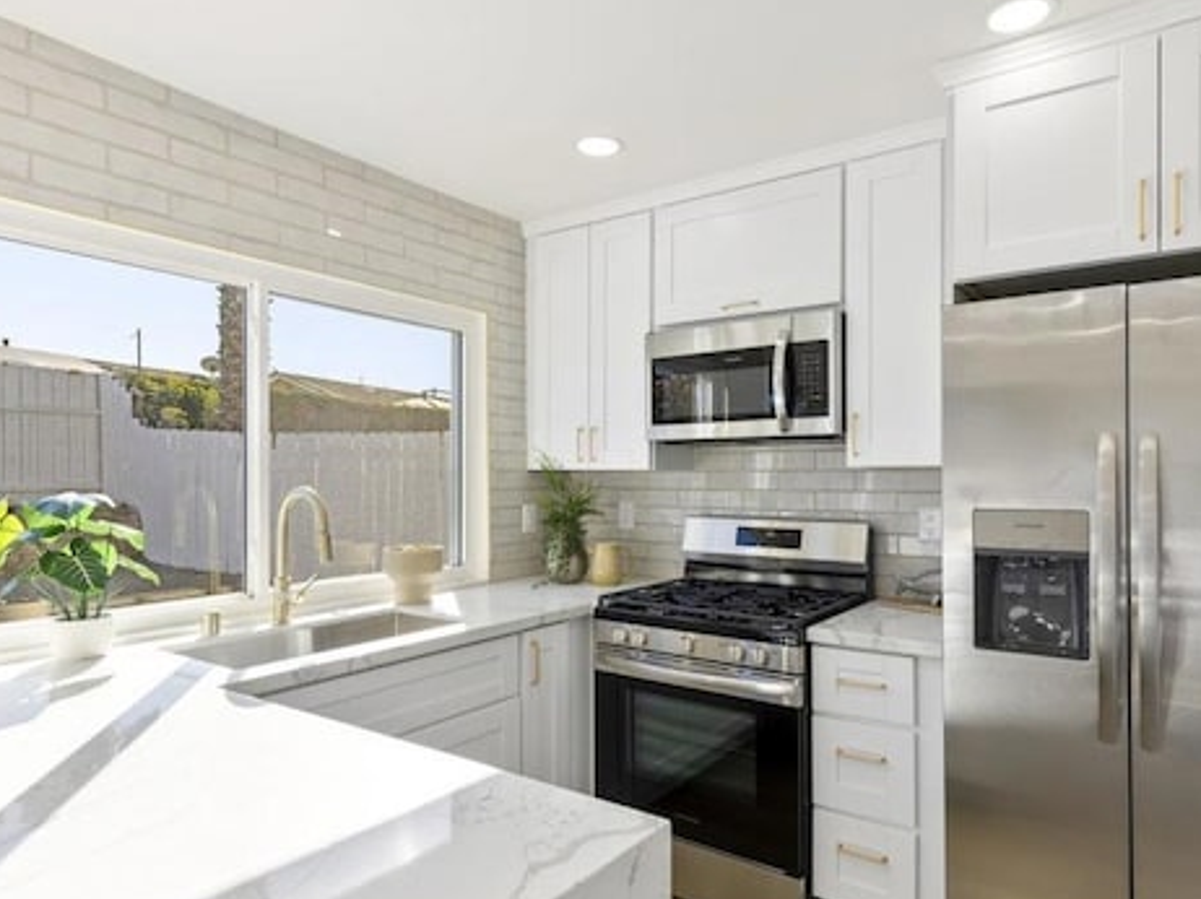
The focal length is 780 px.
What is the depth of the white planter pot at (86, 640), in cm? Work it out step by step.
Endpoints: (51, 636), (113, 636)
Real span: about 14.3 cm
Apparent span = 113 - 51 = 62 px
Distance = focal length * real span / apparent span = 780 * 14.3 / 62 = 179.9 cm
